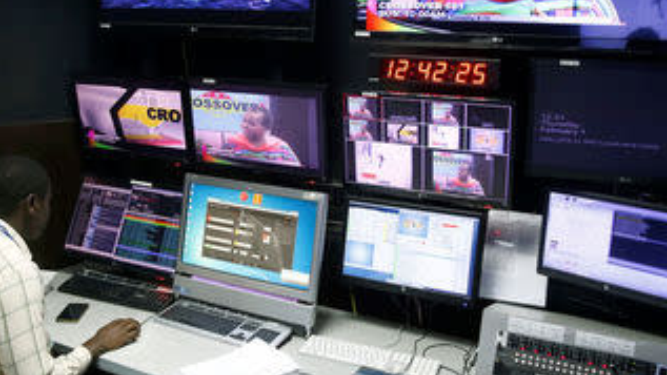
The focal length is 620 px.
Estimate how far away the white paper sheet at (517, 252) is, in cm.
226.2
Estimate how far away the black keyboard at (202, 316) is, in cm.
243.0
